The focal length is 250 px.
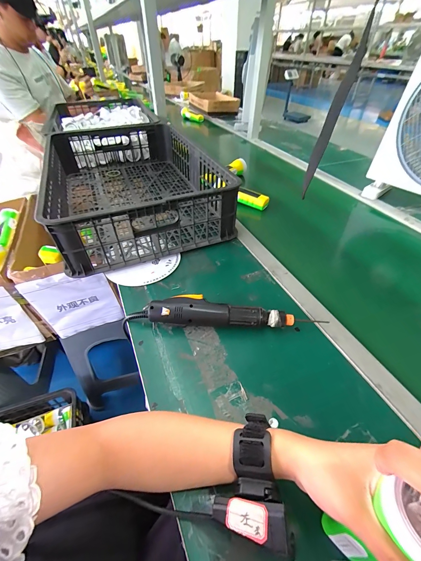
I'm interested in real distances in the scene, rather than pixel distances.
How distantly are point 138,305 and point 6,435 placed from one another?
0.284 meters

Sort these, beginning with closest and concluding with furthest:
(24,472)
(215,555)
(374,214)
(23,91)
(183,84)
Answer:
(24,472) < (215,555) < (374,214) < (23,91) < (183,84)

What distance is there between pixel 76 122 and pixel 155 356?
4.210 ft

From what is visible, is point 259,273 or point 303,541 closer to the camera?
point 303,541

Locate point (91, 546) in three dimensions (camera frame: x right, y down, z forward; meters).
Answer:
(-0.162, 0.363, 0.347)

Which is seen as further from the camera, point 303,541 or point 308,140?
point 308,140

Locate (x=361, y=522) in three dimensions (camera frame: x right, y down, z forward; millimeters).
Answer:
(100, 160, 168)

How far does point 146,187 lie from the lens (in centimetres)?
82.8

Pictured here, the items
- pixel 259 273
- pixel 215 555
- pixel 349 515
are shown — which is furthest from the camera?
pixel 259 273

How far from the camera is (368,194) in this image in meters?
0.800

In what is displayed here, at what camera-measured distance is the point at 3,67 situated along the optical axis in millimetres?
1102

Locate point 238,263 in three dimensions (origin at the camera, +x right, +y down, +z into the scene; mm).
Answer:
(62, -37, 562)

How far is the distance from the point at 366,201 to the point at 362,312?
1.406 feet

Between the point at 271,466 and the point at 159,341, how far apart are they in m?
0.251

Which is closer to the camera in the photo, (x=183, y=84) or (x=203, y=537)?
(x=203, y=537)

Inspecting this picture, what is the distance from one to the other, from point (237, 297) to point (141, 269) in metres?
0.217

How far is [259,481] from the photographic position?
0.234 meters

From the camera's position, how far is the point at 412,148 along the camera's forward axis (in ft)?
2.268

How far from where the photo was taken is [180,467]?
24.9 cm

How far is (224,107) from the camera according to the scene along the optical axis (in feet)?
4.944

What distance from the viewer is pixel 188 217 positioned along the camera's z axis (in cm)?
71.3

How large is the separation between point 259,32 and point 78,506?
1.525 m

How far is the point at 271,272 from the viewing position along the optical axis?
1.790 feet
